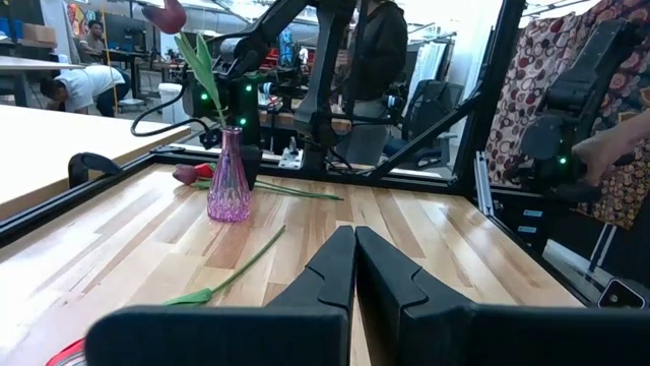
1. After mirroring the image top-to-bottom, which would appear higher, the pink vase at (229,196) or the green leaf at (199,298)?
the green leaf
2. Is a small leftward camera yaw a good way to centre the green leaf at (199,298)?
yes
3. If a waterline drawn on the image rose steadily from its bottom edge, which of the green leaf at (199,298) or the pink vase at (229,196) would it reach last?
the pink vase
